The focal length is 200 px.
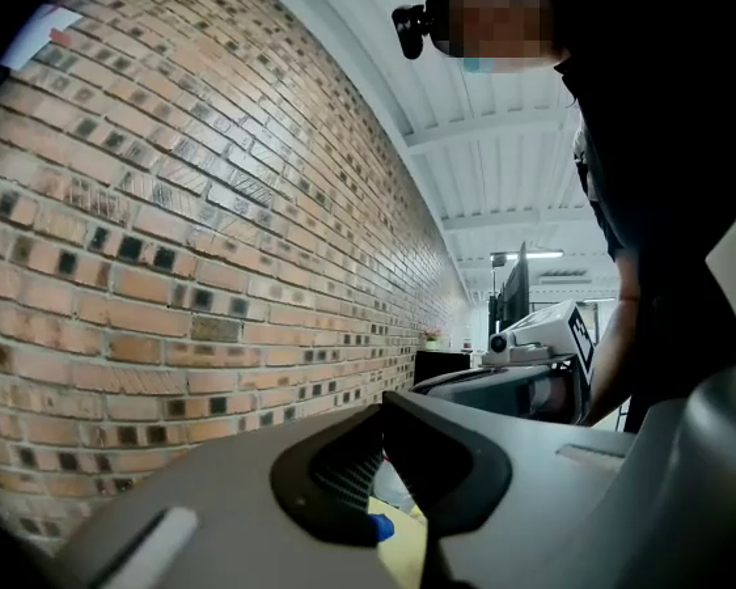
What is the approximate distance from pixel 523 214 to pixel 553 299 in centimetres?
389.3

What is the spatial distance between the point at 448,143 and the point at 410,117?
0.443 metres

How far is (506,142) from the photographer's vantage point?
1.528 m

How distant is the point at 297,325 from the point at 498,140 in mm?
2554

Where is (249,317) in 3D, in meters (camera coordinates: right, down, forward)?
(-0.307, 0.058, 0.474)

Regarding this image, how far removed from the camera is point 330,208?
2.432 feet

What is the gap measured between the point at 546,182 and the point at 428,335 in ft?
8.875

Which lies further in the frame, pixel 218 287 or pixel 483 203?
pixel 483 203

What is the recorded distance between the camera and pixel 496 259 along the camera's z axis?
1.958 m

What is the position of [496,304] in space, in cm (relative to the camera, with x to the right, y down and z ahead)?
(109.7, 8.2, 148.3)

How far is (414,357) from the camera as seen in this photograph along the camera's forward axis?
156.0cm

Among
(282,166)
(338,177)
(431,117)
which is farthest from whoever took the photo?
(431,117)

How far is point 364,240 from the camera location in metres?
0.953

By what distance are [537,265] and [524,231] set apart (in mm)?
1981

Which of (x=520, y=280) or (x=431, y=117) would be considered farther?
(x=431, y=117)

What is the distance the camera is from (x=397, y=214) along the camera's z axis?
4.317 ft

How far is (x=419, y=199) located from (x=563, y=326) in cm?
199.2

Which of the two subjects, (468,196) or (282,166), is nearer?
(282,166)

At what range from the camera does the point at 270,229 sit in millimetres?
527

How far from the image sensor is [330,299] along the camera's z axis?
0.738m

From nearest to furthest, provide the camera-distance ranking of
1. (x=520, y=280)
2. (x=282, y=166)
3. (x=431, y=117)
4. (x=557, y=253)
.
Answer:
(x=282, y=166), (x=520, y=280), (x=431, y=117), (x=557, y=253)

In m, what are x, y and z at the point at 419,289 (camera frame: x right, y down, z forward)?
(0.454, -0.042, 1.696)

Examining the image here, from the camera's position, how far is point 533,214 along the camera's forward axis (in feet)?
8.411
